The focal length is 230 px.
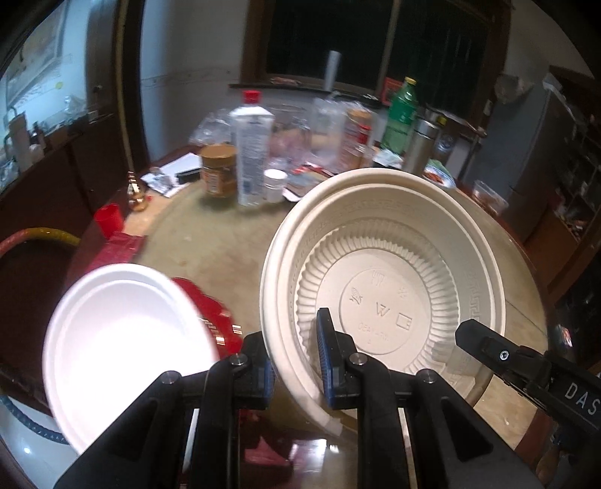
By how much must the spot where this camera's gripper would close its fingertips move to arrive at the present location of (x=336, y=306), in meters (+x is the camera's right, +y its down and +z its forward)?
(0.023, -0.004, 0.003)

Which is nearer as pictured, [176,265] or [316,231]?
[316,231]

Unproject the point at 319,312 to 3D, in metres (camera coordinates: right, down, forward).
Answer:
(0.011, 0.029, 0.115)

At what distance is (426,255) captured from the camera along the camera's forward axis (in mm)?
147

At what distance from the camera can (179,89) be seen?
116.7 cm

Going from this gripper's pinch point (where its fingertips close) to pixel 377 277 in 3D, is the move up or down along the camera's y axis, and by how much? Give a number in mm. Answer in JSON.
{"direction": "up", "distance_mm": 20}

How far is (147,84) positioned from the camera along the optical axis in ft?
3.520

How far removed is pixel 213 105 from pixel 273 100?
0.422 m

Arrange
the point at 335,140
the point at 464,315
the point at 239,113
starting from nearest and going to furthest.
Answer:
the point at 464,315 → the point at 239,113 → the point at 335,140

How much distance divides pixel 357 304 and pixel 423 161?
51.5 centimetres

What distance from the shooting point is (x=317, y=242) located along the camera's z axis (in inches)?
5.18

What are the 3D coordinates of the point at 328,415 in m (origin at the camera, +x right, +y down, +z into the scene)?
(0.012, 0.061, 0.071)

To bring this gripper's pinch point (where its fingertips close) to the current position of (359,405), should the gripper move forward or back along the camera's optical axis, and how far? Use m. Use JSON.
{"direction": "back", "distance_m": 0.068}

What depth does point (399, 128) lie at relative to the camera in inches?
28.59

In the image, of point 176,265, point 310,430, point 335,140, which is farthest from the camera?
point 335,140

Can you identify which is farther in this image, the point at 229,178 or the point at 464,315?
the point at 229,178

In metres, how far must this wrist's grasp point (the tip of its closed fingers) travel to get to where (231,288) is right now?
0.193

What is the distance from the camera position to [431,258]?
14.6cm

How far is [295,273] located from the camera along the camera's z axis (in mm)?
114

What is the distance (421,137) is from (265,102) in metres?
1.235

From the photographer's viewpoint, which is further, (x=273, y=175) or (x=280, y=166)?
(x=280, y=166)

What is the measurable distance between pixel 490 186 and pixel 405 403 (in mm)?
1812

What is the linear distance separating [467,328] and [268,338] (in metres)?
0.114

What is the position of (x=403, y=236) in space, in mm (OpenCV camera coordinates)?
(73, -12, 149)

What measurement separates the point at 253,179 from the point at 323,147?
0.701ft

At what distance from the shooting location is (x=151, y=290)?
0.124 m

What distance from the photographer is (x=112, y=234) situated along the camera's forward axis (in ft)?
1.071
